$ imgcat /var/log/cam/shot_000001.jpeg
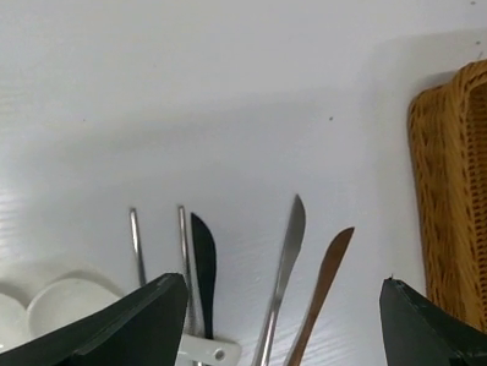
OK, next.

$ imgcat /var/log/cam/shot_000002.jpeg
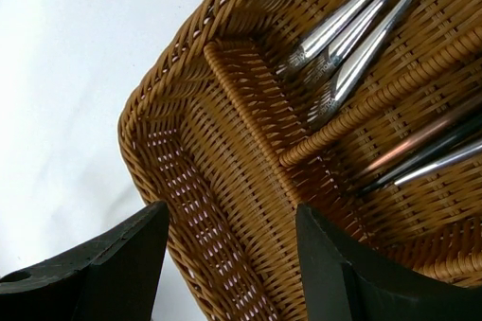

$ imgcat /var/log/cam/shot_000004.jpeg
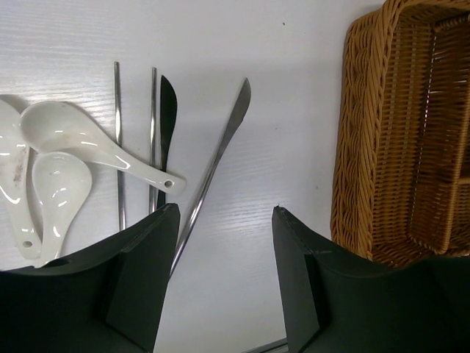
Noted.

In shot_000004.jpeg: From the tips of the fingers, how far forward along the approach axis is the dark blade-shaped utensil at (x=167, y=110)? 127 mm.
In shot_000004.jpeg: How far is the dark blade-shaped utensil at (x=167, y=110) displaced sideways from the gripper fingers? Left by 55 mm.
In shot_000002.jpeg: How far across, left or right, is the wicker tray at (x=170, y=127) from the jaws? Left by 59 mm.
